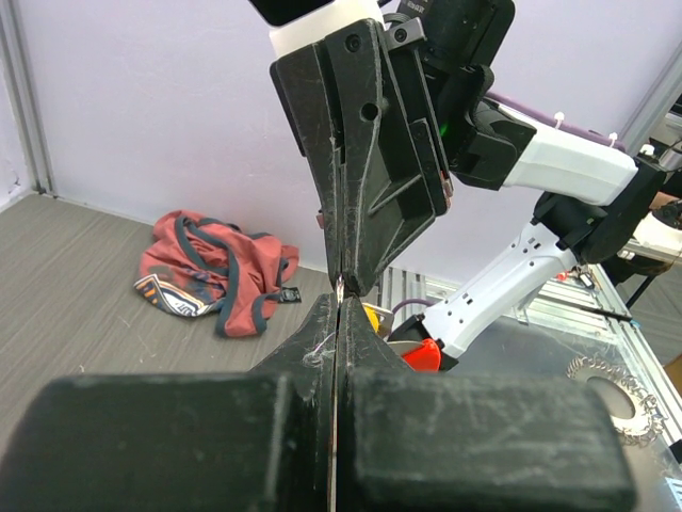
Prompt: Compare the depth of the spot at (473, 494) and the spot at (36, 28). Which is farther?
[1] the spot at (36, 28) [2] the spot at (473, 494)
Response: [1] the spot at (36, 28)

Prompt: Which lies at the greater depth: the spot at (245, 392) or the spot at (542, 333)?
[1] the spot at (245, 392) [2] the spot at (542, 333)
Response: [2] the spot at (542, 333)

Prompt: how far is the spot at (448, 54) from the spot at (632, 351) in real life
[1] 864 mm [2] 2881 mm [3] 1577 mm [4] 473 mm
Response: [1] 864 mm

Prompt: in the picture how much farther away the spot at (204, 331) is than the spot at (448, 54)
[1] 396 mm [2] 195 mm
Response: [1] 396 mm

Prompt: What's the range from the camera to the spot at (632, 351)?
[1] 417 mm [2] 852 mm
Response: [2] 852 mm

Prompt: Not the pixel distance, the real one: how far is the spot at (245, 392) from the spot at (36, 28)?
[1] 4722 mm [2] 1565 mm [3] 901 mm [4] 2718 mm
Response: [3] 901 mm

